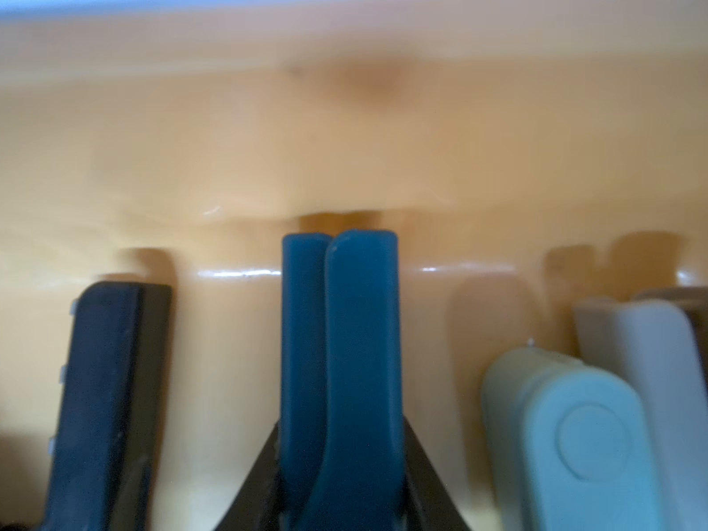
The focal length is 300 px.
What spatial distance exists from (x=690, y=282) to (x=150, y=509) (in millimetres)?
178

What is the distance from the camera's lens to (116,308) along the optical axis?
0.076 metres

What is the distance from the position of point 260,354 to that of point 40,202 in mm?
81

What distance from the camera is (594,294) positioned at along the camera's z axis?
0.097 meters

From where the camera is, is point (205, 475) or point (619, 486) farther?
point (205, 475)

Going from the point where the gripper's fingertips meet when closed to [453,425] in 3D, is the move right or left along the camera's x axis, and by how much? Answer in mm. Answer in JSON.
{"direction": "right", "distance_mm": 34}

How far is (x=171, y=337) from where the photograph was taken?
0.092 m

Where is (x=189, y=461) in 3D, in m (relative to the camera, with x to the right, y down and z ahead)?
(-0.051, 0.057, 0.091)

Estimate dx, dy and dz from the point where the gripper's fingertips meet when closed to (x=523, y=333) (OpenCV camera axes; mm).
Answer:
(56, -30, 1)

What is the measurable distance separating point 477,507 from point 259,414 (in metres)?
0.072

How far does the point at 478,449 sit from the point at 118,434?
0.332 ft

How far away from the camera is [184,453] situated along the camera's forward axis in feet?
0.299

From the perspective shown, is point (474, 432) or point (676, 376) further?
point (474, 432)

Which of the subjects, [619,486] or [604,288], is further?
[604,288]

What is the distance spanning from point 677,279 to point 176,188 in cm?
15.7

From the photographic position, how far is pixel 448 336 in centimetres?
9.6

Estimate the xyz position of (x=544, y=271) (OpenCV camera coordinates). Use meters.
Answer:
(0.060, 0.002, 0.097)

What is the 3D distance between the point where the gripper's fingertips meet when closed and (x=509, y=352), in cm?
5.7

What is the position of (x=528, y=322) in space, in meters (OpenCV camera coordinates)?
(0.055, 0.017, 0.096)

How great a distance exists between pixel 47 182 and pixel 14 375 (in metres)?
0.058

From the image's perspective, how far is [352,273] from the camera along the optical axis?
7.0 cm

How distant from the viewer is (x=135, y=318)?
77 mm

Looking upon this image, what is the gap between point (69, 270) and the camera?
0.090 m

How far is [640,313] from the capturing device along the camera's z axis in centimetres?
7.7
